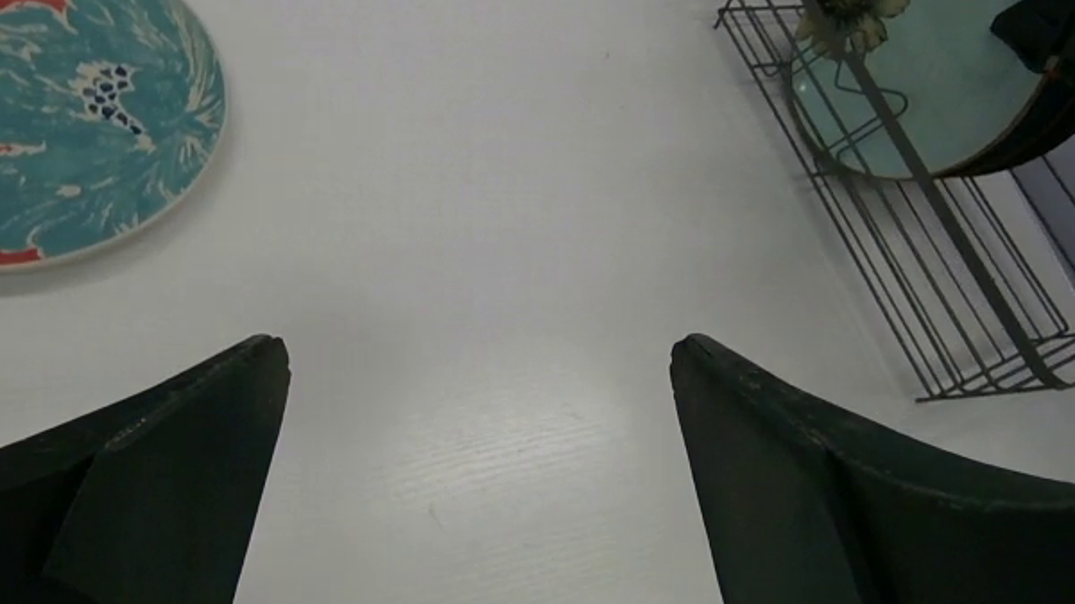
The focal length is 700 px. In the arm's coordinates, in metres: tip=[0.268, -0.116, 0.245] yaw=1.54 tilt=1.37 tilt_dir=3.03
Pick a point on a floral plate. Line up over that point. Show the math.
Floral plate: pixel (77, 104)
Where the gripper would land: (327, 502)
Offset right in the picture ≈ -0.157 m
Offset up in the picture ≈ 0.196 m
Picture right, in the arm's axes = (cos(yaw), sin(yaw)) = (cos(1.54), sin(1.54)) = (0.031, 1.000)
Picture up, in the arm's axes = (-sin(yaw), cos(yaw)) = (-1.000, 0.031)
Move = offset right × picture right + offset up × picture up = -0.157 × (0.031, 1.000) + 0.196 × (-1.000, 0.031) = (-0.201, -0.151) m
New position = tip + move = (0.268, -0.116) + (-0.201, -0.151) = (0.067, -0.267) m
Length of the move = √((-0.201)² + (-0.151)²) = 0.251 m
Lined up before moving (within 0.02 m)? 0.251 ≥ 0.02, so no
